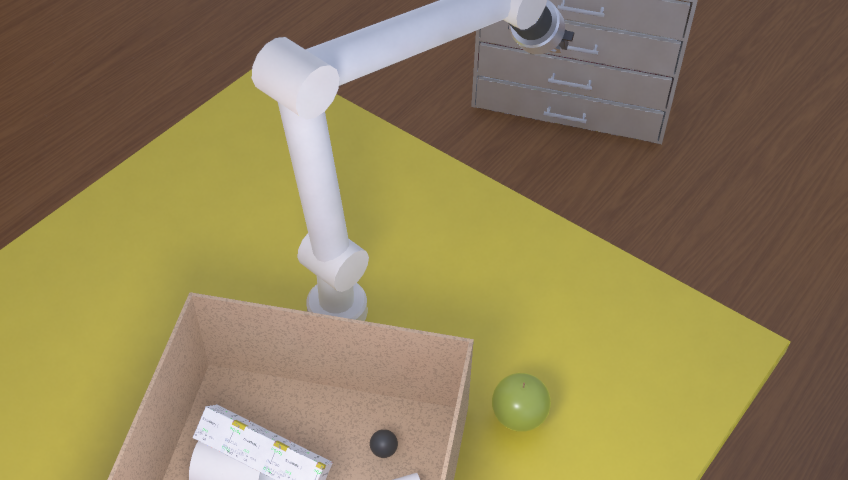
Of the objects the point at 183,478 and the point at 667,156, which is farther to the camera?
the point at 667,156

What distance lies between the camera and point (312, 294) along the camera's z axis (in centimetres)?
164.3

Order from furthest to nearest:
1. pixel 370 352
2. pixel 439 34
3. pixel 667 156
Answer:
pixel 667 156 → pixel 370 352 → pixel 439 34

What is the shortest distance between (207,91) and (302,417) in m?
1.83

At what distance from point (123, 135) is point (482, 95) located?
3.399 feet

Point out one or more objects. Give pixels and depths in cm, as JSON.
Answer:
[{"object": "ball", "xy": [383, 443], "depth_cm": 146.5}]

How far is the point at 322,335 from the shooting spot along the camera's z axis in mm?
1477

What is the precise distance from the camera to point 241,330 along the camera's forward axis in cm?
150.7

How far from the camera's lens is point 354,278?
5.128 feet

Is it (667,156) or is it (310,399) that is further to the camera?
(667,156)

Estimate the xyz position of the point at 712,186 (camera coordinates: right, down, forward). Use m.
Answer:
(0.796, -0.148, 2.921)

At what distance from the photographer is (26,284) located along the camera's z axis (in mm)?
1694

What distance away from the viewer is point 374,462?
1487 millimetres

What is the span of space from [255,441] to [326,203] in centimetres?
32.5

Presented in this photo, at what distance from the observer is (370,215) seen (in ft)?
5.91

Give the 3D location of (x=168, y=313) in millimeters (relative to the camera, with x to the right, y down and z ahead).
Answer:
(-400, 115, 1659)

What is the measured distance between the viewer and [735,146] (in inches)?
119.21

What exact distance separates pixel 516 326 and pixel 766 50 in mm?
2043
